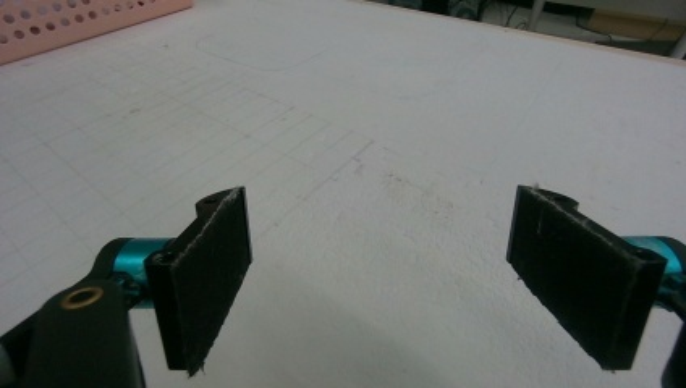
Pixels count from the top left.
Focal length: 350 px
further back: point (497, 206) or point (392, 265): Point (497, 206)
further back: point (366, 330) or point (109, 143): Point (109, 143)
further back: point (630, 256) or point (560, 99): Point (560, 99)
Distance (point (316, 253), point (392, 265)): 0.038 metres
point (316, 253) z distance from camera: 0.176 metres
